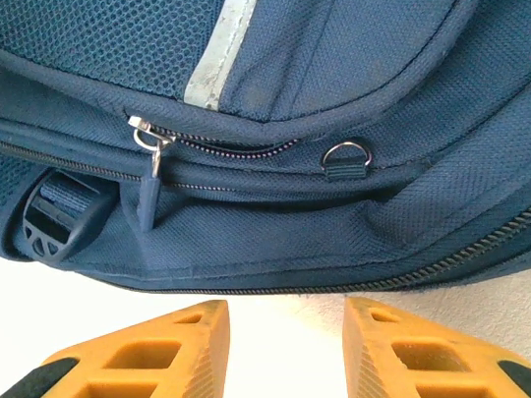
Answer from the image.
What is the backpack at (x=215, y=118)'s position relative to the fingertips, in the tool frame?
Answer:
The move is 0.7 inches left, 1.8 inches up and 0.8 inches forward.
